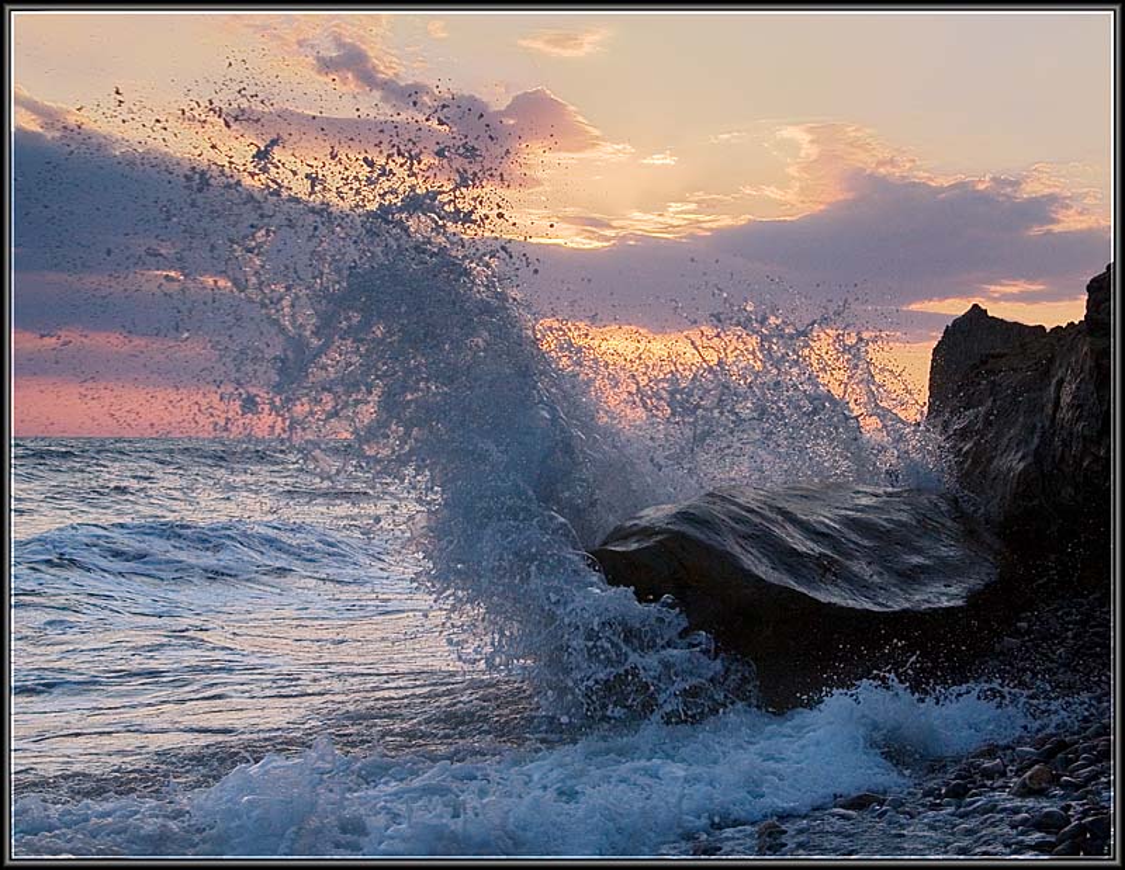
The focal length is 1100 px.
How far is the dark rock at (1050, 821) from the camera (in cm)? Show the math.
Opposite edges: (1030, 820), (1071, 820)
Actual span: about 13.0 cm
Span in the image = 1071 - 1030 = 41 px
Distance = focal length * actual span / span in the image = 1100 * 13.0 / 41 = 348.8 cm
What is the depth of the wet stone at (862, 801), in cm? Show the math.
Opposite edges: (833, 807), (883, 796)
Actual span: about 18.0 cm
Span in the image = sqrt((883 - 833)^2 + (807 - 796)^2) = 51 px
Distance = focal length * actual span / span in the image = 1100 * 18.0 / 51 = 388.2 cm
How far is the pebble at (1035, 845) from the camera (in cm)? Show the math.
Opposite edges: (1019, 844), (1054, 843)
Actual span: about 10.8 cm
Span in the image = sqrt((1054 - 1019)^2 + (844 - 843)^2) = 35 px
Distance = focal length * actual span / span in the image = 1100 * 10.8 / 35 = 339.4 cm
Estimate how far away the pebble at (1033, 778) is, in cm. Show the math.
Opposite edges: (1017, 796), (1051, 768)
Actual span: about 15.7 cm
Span in the image = sqrt((1051 - 1017)^2 + (796 - 768)^2) = 44 px
Distance = focal length * actual span / span in the image = 1100 * 15.7 / 44 = 392.5 cm
